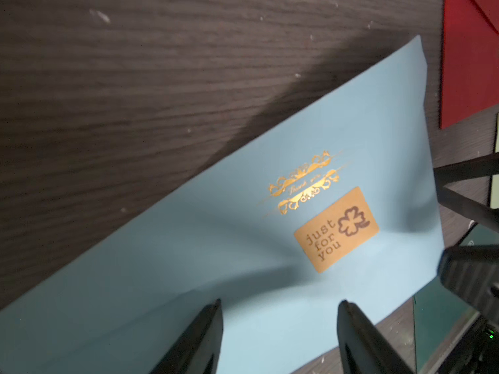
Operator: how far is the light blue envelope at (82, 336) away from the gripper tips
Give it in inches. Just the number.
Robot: 2.6
